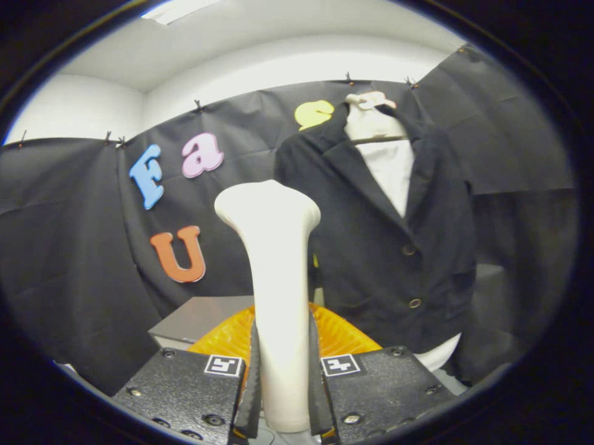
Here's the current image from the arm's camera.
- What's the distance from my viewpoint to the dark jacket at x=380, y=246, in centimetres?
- Approximately 31.6 centimetres
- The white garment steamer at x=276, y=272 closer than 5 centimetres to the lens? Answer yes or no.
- No
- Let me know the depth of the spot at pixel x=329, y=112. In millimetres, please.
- Approximately 745 millimetres
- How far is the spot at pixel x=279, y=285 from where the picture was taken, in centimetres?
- Approximately 11.1 centimetres
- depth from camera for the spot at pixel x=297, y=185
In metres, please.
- Approximately 0.359 metres
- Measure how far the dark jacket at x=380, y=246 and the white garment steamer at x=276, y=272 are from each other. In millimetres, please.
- Approximately 254 millimetres
